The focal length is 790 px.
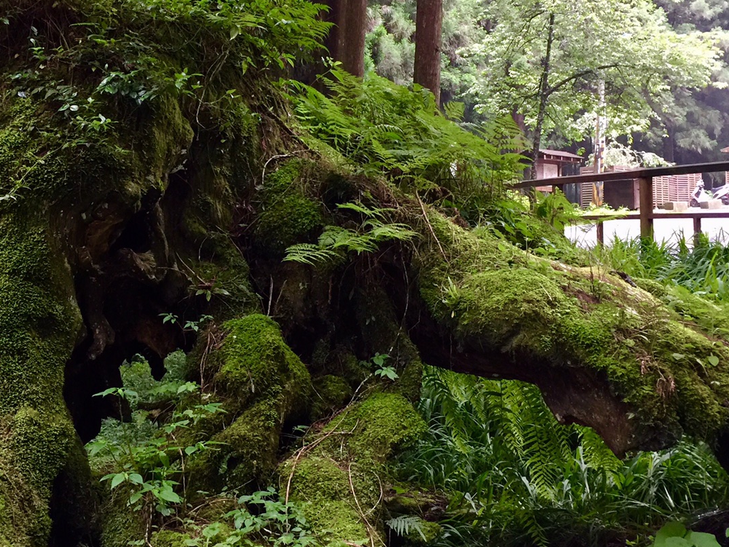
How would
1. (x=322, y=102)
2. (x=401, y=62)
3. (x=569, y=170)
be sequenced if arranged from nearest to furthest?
(x=322, y=102) → (x=401, y=62) → (x=569, y=170)

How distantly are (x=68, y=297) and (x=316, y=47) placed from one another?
1911 millimetres

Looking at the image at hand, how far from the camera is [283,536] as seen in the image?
2.67 meters

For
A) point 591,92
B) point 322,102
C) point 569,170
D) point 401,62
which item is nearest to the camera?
point 322,102

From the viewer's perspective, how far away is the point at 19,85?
3217mm

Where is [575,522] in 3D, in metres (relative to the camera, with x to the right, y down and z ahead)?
(0.93, 1.11, 3.76)

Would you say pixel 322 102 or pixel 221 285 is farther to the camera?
pixel 322 102

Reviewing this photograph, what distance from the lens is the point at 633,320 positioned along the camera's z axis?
137 inches

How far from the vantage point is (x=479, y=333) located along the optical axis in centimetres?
351

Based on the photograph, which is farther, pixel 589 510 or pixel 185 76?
pixel 589 510

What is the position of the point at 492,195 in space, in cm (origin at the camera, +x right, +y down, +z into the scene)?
(68, -43, 439)

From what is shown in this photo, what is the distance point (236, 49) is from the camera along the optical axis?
3.76 metres

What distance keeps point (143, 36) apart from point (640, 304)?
2499 mm

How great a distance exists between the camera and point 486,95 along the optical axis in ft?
79.5

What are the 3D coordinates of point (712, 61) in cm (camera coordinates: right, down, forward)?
(1445, -897, 3494)

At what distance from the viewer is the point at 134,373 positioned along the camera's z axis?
6.10m

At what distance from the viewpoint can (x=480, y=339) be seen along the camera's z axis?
3528mm

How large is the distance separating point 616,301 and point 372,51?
12.9 meters

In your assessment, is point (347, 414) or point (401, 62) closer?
point (347, 414)

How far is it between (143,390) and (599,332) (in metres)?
1.93

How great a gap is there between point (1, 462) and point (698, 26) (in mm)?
42689

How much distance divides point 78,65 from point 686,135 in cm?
4043

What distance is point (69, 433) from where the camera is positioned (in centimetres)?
282
